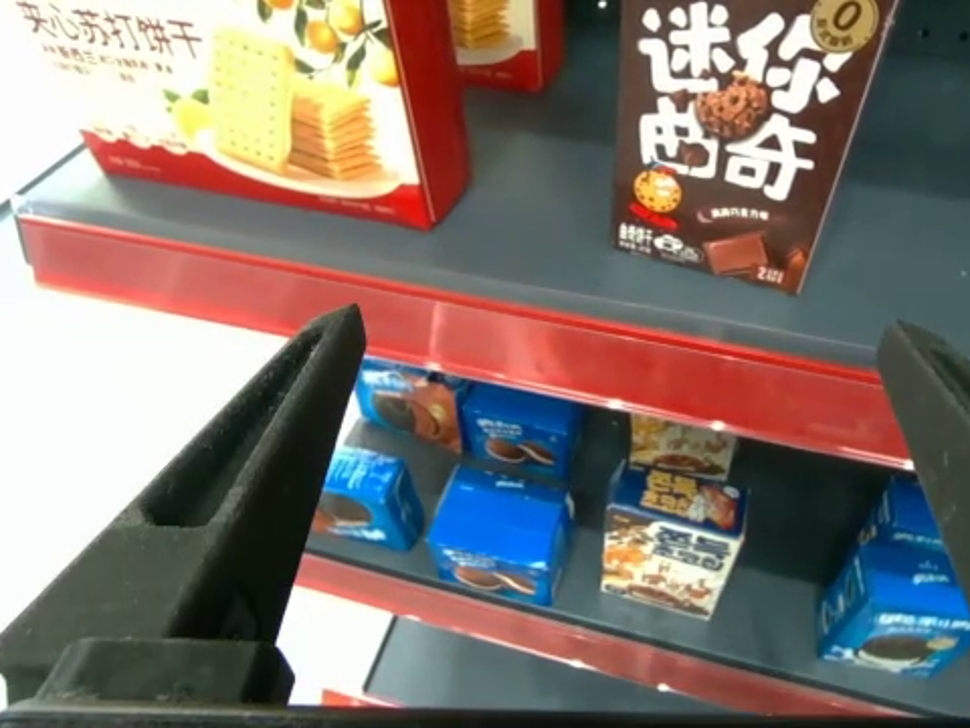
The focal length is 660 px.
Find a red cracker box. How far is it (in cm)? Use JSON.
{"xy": [265, 100], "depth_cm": 28.2}
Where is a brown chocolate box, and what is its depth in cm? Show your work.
Pixel: (744, 69)
Endpoints: (618, 138), (846, 146)
Size in pixels = sqrt((846 - 618)^2 + (146 - 138)^2) = 228 px
True size: about 8.3 cm
Distance = focal length * true size / size in pixels = 660 * 8.3 / 228 = 24.0 cm
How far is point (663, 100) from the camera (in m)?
0.241
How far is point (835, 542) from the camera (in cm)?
61.3
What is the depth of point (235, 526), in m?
0.079
